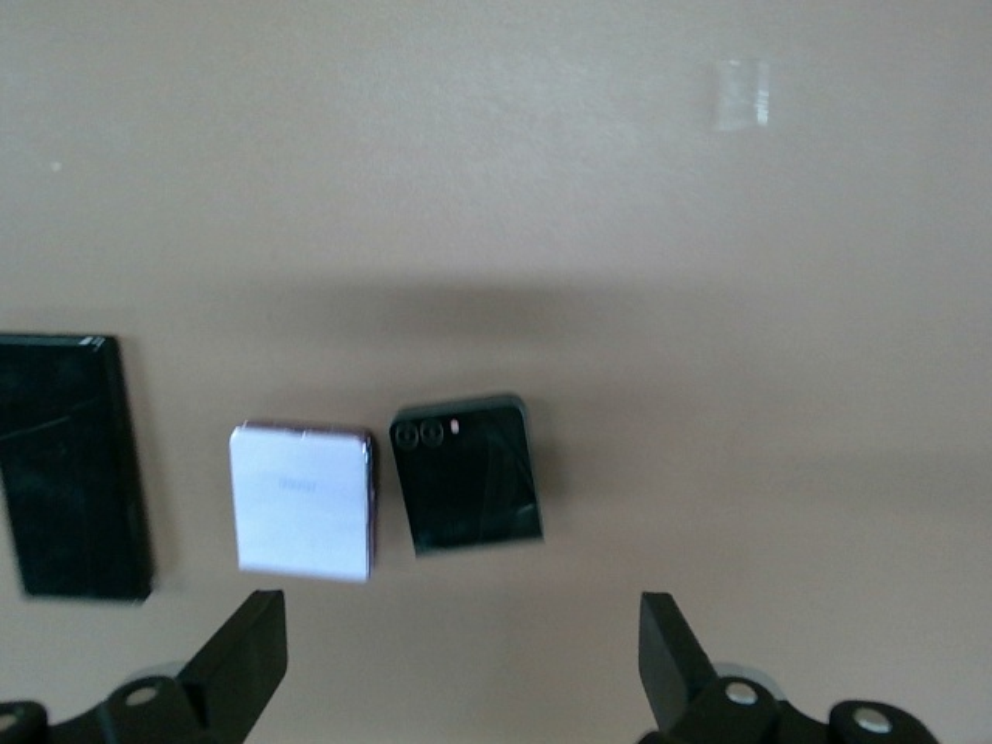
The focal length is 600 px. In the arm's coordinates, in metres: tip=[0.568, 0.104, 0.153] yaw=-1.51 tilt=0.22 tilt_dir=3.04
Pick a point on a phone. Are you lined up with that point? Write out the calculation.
Phone: pixel (462, 450)
Going straight down, the gripper lands at: (490, 410)
Offset right in the image ≈ -0.015 m
Offset up in the image ≈ -0.021 m
Image right, in the arm's axes = (cos(yaw), sin(yaw)) = (cos(-1.51), sin(-1.51)) = (0.061, -0.998)
Image up, in the arm's axes = (-sin(yaw), cos(yaw)) = (0.998, 0.061)
Move = offset right · image right + offset up · image up = -0.015 · (0.061, -0.998) + (-0.021) · (0.998, 0.061) = (-0.022, 0.014) m
Target = tip + move = (0.568, 0.104) + (-0.022, 0.014) = (0.546, 0.118) m
Distance to move = √((-0.022)² + 0.014²) = 0.026 m
Lined up (within 0.02 m)? 0.026 ≥ 0.02, so no
